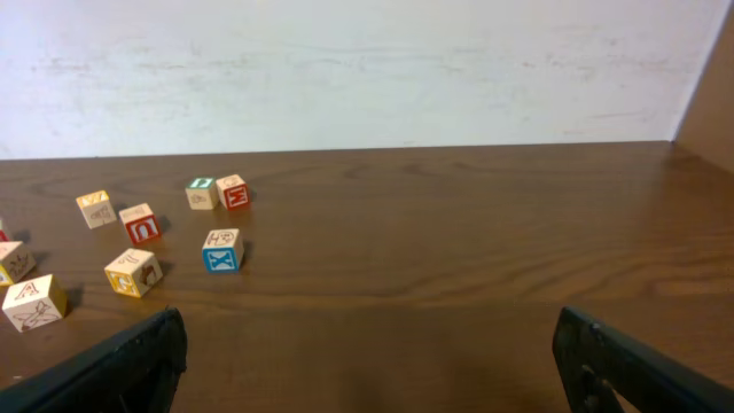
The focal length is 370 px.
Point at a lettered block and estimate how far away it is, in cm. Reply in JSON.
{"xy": [223, 250], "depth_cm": 35.0}
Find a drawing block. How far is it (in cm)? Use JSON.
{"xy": [95, 205], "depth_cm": 41.8}
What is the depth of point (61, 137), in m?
0.57
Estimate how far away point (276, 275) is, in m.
0.36
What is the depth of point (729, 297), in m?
0.33
